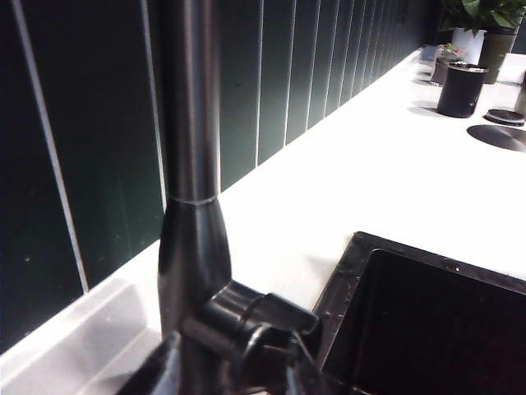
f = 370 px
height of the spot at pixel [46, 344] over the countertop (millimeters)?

56 mm.

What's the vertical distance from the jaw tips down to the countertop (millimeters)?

157 mm.

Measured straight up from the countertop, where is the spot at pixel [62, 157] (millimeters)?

152 mm.

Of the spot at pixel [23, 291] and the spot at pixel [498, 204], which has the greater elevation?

The spot at pixel [23, 291].

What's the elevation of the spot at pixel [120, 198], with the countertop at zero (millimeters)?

111 mm.

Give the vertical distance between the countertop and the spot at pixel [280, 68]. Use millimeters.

157 mm.

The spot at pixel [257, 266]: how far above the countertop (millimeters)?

0 mm.

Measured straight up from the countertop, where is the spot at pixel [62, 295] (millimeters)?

70 mm.

